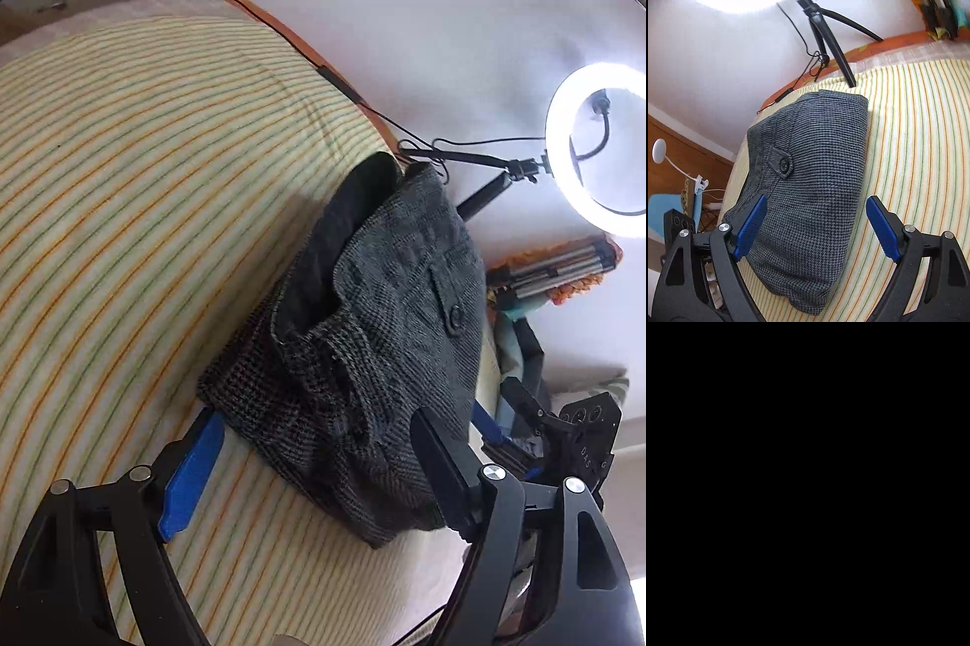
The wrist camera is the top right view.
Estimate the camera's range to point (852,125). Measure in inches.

It's about 6.0 inches away.

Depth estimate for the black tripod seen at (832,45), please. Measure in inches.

Close to 8.0 inches.

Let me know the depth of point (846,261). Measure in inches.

Maybe 4.8 inches.

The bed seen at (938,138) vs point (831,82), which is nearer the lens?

The bed seen at (938,138) sits closer.

